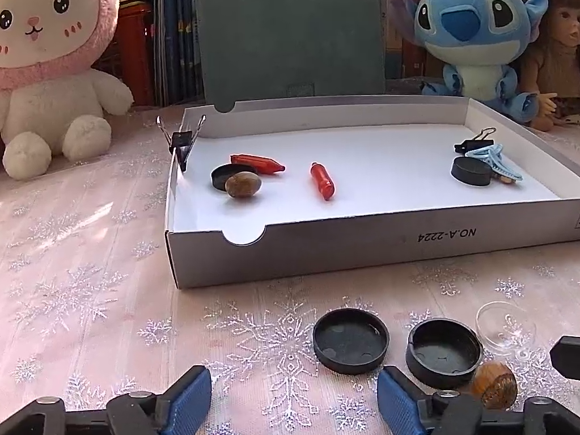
If the camera photo were rotated 180 degrees, which side of the black cap near column 349, row 338 would the brown acorn-like nut near column 242, row 184 appear on: right or left?
=> right
If this photo were printed on thin paper and viewed through the back against a light, would the brown acorn-like nut near column 242, row 184 appear to the left or right of the black cap near column 349, row 338?
=> right
Is it correct to say that the black cap near column 349, row 338 sits nearer to the camera than the brown acorn-like nut near column 242, row 184?
=> yes
Scanning the photo bottom row first and moving up, which gets encountered earlier, the brown acorn-like nut near column 242, row 184 or the black cap near column 349, row 338?
=> the black cap
